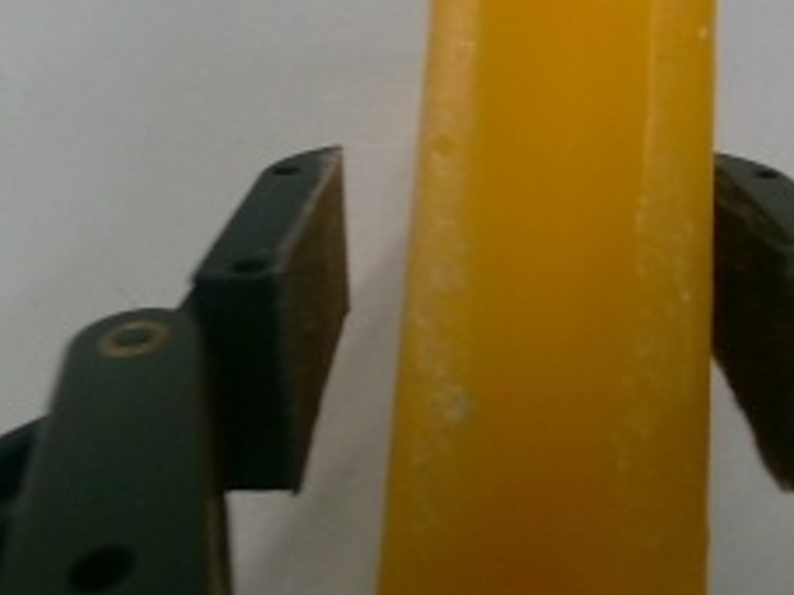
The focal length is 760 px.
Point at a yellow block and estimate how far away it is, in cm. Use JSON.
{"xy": [543, 551], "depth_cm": 7.3}
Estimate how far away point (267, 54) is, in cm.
14.5
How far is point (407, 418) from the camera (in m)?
0.077
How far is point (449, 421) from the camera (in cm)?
7.6
